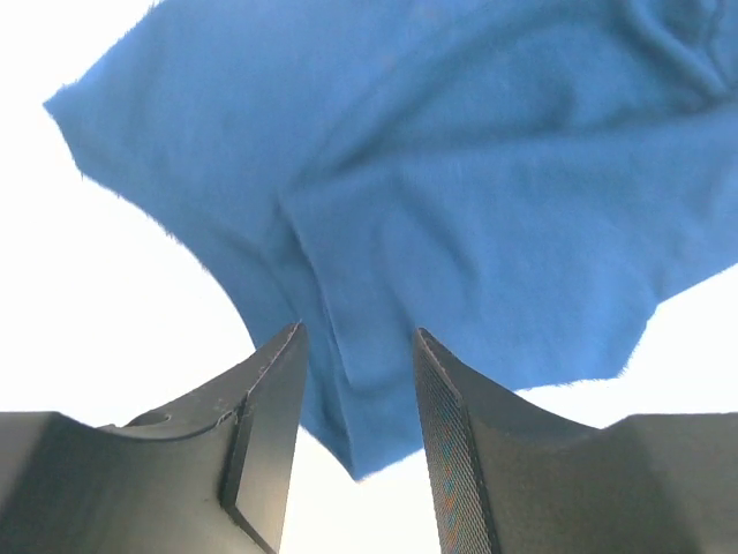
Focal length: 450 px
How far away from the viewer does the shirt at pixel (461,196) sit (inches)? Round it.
8 in
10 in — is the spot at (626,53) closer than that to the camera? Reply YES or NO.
YES
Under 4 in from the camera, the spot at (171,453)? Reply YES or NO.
YES
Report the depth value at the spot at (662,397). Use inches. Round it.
9 in
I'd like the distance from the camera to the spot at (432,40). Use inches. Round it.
7 in
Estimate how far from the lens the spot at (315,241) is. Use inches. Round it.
8 in
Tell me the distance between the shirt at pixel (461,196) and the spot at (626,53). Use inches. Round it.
3 in
